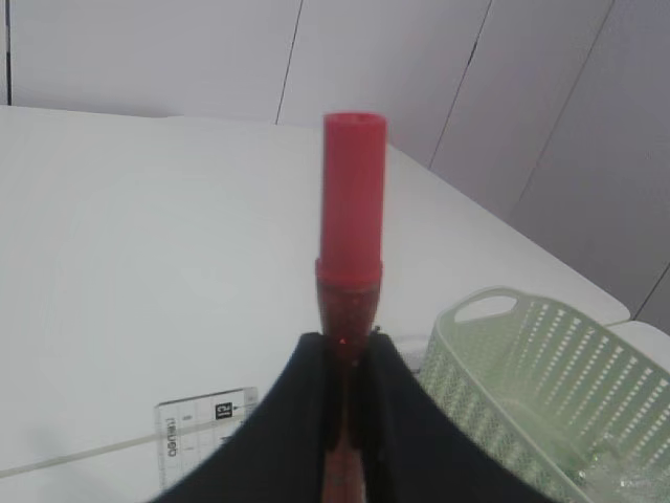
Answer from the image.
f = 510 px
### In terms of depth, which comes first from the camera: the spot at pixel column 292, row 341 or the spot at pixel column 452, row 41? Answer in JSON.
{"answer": "spot at pixel column 292, row 341"}

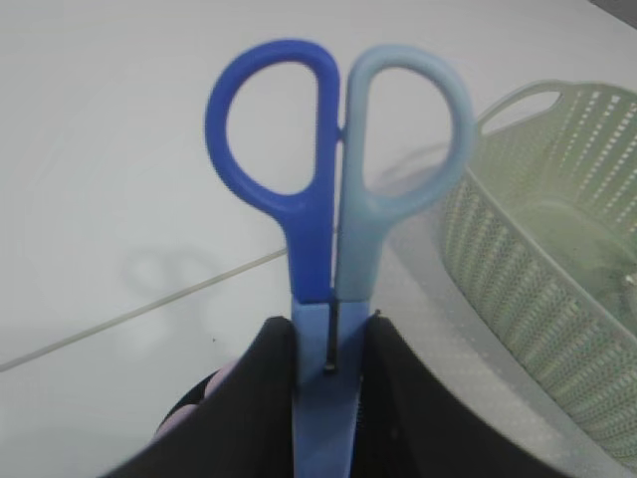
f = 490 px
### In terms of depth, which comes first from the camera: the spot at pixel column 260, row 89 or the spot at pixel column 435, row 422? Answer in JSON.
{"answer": "spot at pixel column 435, row 422"}

